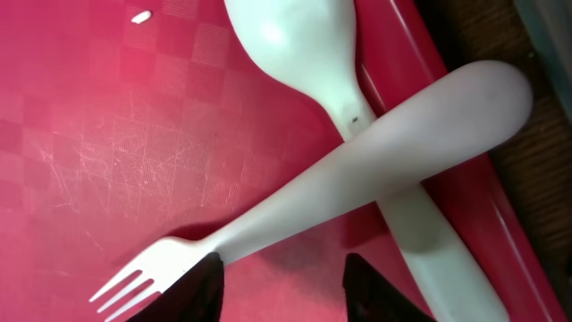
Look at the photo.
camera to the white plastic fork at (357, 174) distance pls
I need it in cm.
8.5 centimetres.
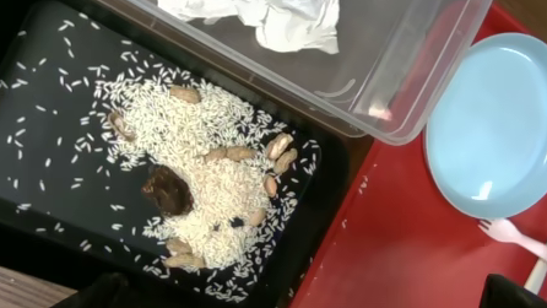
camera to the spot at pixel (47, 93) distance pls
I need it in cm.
30.3 centimetres.
